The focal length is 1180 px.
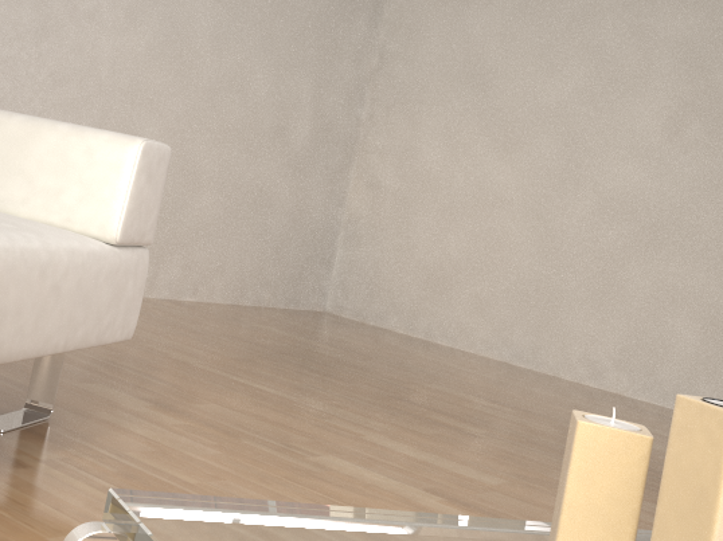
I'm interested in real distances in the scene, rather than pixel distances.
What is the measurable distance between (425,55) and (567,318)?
141cm

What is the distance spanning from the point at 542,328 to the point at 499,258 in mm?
360

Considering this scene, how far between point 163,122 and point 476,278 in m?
1.57

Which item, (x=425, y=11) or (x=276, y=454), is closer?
(x=276, y=454)

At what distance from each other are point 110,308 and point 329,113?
345 centimetres

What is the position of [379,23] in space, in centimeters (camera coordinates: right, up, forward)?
(9, 120, 565)

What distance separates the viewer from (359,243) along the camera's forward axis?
18.6ft

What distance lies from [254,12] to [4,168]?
293cm

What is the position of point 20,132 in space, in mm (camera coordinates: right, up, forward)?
(-642, 258, 2167)

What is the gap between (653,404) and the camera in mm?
4772

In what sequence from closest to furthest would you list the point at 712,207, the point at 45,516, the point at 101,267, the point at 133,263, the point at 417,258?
the point at 45,516
the point at 101,267
the point at 133,263
the point at 712,207
the point at 417,258

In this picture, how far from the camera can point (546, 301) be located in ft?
16.7

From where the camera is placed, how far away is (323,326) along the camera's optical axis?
5.06m

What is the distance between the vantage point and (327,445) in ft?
8.80

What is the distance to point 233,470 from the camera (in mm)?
2266

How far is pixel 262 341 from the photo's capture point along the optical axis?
4177 millimetres

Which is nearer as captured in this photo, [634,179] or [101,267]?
[101,267]

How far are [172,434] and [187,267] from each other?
8.26 feet

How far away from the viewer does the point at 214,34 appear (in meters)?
4.77

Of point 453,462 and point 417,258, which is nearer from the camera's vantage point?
point 453,462

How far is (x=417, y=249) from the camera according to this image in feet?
17.9

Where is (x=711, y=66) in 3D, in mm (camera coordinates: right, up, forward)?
(1391, 817, 4724)

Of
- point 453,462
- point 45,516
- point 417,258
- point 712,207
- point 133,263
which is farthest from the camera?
point 417,258
